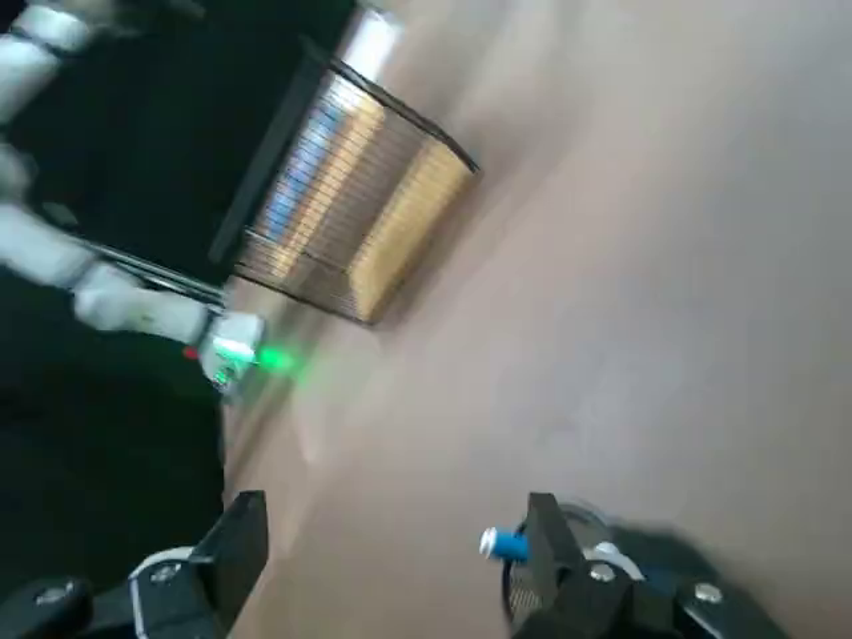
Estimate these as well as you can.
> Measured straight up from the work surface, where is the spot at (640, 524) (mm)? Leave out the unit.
0
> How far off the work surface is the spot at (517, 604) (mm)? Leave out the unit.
99
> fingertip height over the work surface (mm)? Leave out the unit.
250
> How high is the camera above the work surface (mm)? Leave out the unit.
341
